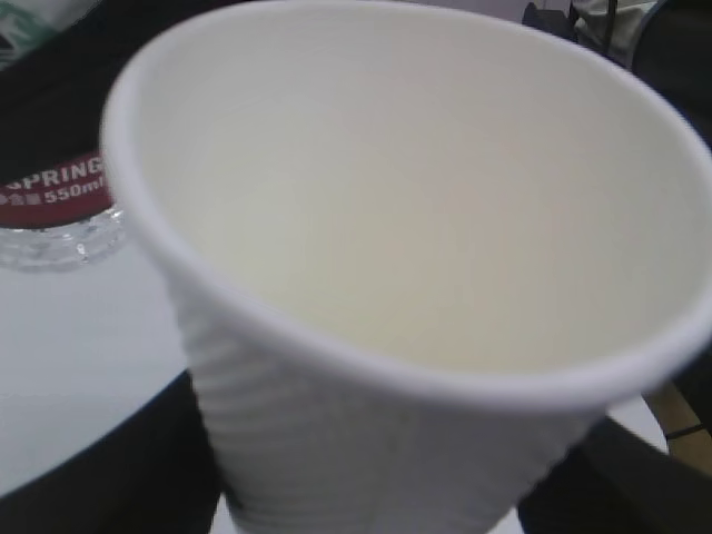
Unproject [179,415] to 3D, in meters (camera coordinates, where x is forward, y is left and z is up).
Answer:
(0.085, 0.027, -0.026)

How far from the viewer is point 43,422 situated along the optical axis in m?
0.31

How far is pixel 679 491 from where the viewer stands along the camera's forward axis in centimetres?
6.9

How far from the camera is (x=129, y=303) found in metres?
0.39

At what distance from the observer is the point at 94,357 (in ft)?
1.14

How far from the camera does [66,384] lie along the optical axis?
330mm

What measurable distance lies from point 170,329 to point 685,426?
351 millimetres

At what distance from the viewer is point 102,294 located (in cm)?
39.5

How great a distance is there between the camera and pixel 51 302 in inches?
15.19

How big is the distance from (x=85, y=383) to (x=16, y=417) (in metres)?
0.04

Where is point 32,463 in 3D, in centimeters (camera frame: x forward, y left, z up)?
(28.7, 16.8, -11.1)

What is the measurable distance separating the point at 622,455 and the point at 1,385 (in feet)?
1.16

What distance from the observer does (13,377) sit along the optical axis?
0.33 metres
